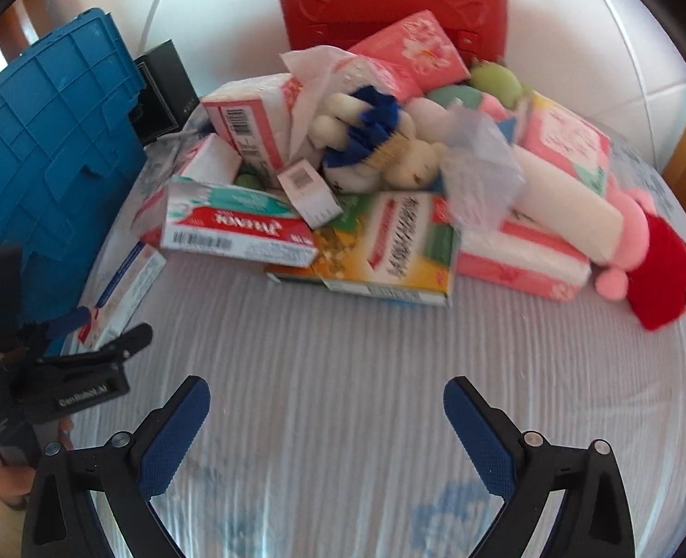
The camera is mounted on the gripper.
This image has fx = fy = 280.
Find a dark box and give the pixel.
=> (166, 89)
Locate a plush toy and estimate the distance from the camera (metres).
=> (378, 141), 0.180 m
